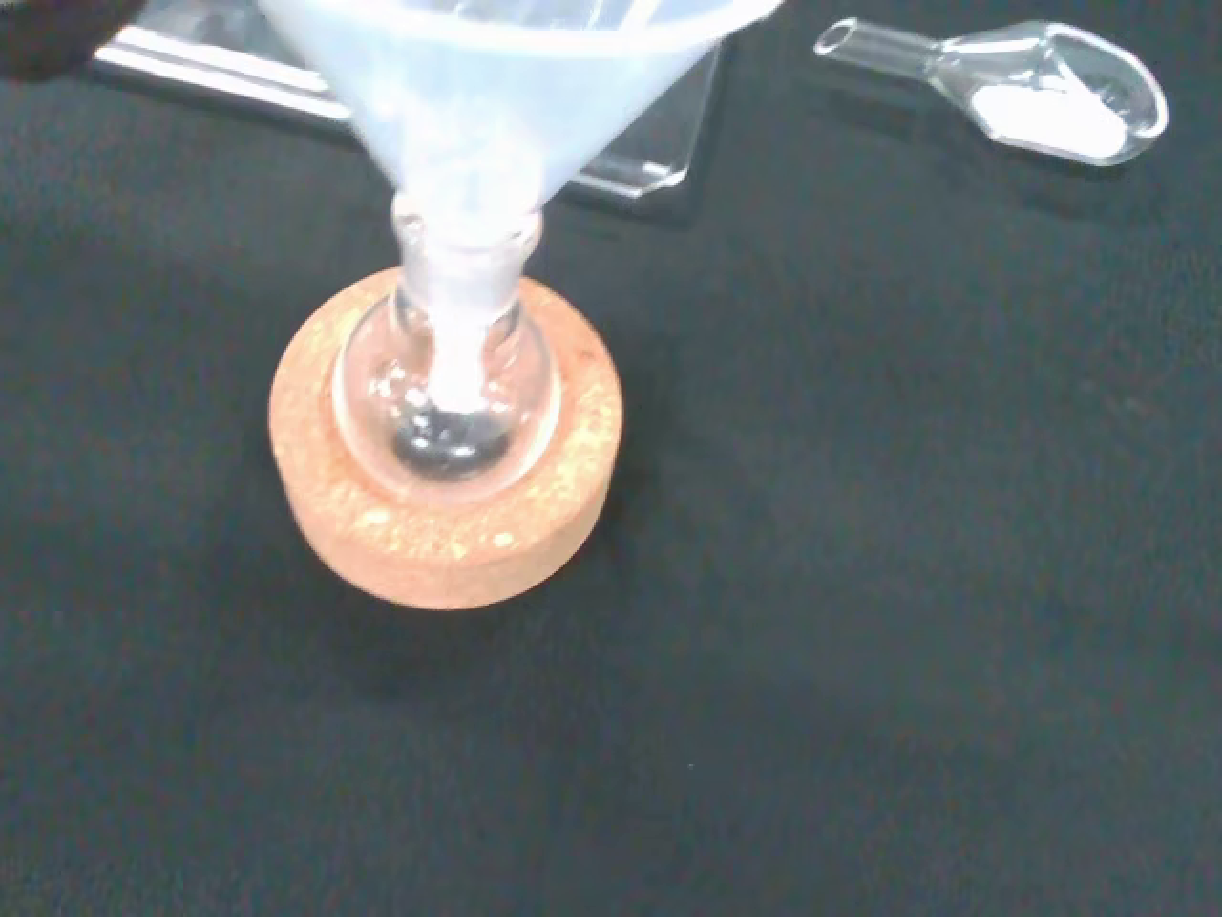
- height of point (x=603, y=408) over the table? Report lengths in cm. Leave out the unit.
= 2.9
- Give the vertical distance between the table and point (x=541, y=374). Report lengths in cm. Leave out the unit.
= 4.1
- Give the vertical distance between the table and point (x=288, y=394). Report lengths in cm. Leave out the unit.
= 2.9
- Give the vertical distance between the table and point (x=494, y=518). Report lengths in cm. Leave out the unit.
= 2.8
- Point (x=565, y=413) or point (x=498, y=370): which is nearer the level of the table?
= point (x=565, y=413)
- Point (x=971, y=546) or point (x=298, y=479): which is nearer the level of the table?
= point (x=971, y=546)
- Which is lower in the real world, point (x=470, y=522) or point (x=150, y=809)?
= point (x=150, y=809)
